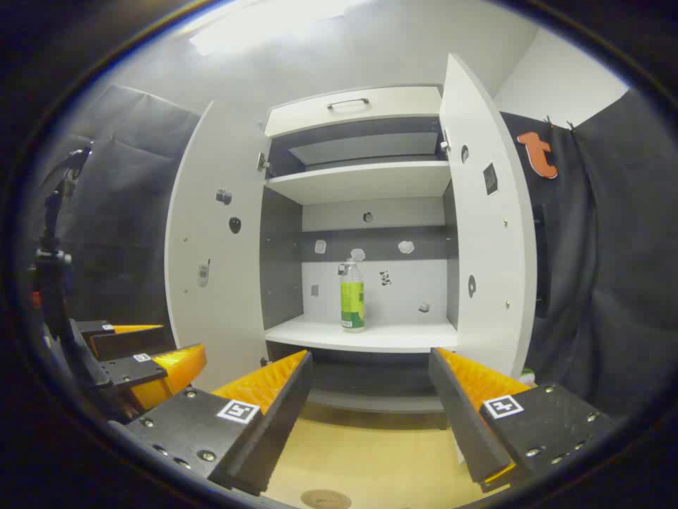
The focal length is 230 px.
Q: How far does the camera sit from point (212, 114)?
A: 32.1 cm
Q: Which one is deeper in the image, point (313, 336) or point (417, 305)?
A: point (417, 305)
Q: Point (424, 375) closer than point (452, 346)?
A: no
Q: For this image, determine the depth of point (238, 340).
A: 43.4 cm
